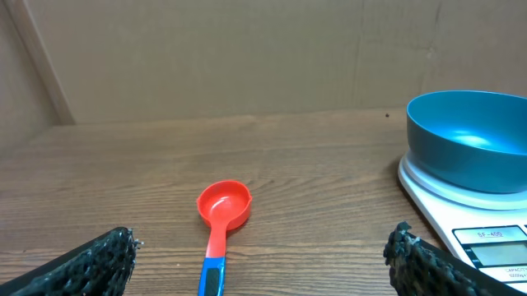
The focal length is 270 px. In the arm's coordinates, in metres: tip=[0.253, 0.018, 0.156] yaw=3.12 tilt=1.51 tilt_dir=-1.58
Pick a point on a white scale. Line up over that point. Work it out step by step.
White scale: pixel (486, 238)
Spot straight below the gripper: below the picture
Error right in the picture ≈ 0.209 m
Error up in the picture ≈ 0.117 m
Picture right, in the arm's axes = (cos(yaw), sin(yaw)) = (cos(3.12), sin(3.12)) = (-1.000, 0.022)
Picture up, in the arm's axes = (-sin(yaw), cos(yaw)) = (-0.022, -1.000)
Move = error right · picture right + error up · picture up = 0.209 · (-1.000, 0.022) + 0.117 · (-0.022, -1.000) = (-0.212, -0.112) m
Target = tip + move = (0.253, 0.018) + (-0.212, -0.112) = (0.041, -0.094) m
Distance to move = √((-0.212)² + (-0.112)²) = 0.240 m
Lined up before the move (within 0.02 m)? 0.240 ≥ 0.02, so no
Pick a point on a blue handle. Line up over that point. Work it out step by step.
Blue handle: pixel (212, 278)
Spot straight below the gripper: below the picture
Error right in the picture ≈ -0.057 m
Error up in the picture ≈ 0.090 m
Picture right, in the arm's axes = (cos(yaw), sin(yaw)) = (cos(3.12), sin(3.12)) = (-1.000, 0.022)
Picture up, in the arm's axes = (-sin(yaw), cos(yaw)) = (-0.022, -1.000)
Move = error right · picture right + error up · picture up = -0.057 · (-1.000, 0.022) + 0.090 · (-0.022, -1.000) = (0.055, -0.091) m
Target = tip + move = (0.253, 0.018) + (0.055, -0.091) = (0.308, -0.073) m
Distance to move = √(0.055² + (-0.091)²) = 0.106 m
Lined up before the move (within 0.02 m)? 0.106 ≥ 0.02, so no
